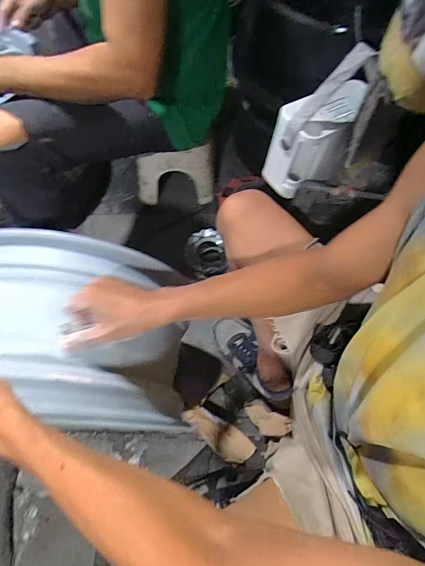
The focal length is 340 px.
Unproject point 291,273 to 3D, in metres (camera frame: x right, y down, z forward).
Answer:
(0.099, -0.012, 0.424)

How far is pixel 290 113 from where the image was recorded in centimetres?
58.0

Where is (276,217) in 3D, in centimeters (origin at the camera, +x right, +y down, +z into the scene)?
(10.5, -10.8, 55.6)

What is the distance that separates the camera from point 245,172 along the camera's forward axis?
3.703 ft

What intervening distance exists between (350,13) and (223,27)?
0.826ft

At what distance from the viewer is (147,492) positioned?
0.952ft

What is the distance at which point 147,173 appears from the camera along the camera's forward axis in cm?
94.2

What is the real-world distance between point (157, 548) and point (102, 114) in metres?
0.641

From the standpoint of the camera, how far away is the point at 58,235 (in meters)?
0.473

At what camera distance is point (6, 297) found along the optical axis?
0.457m

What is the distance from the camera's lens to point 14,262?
1.535ft

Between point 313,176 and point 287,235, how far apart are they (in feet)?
0.643

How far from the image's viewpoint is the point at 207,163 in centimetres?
92.9

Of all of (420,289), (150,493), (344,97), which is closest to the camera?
(420,289)

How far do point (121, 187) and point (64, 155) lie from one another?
0.434 meters

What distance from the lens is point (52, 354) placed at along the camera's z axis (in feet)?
1.444

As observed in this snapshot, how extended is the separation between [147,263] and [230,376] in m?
0.416

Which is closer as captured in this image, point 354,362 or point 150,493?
point 150,493

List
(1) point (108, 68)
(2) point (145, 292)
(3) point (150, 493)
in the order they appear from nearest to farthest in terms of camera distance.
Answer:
(3) point (150, 493), (2) point (145, 292), (1) point (108, 68)

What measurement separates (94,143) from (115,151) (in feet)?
0.216

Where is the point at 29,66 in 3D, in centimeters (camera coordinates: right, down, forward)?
(-29.4, -34.9, 54.3)

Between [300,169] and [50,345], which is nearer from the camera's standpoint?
[50,345]

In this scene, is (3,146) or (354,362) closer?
(354,362)
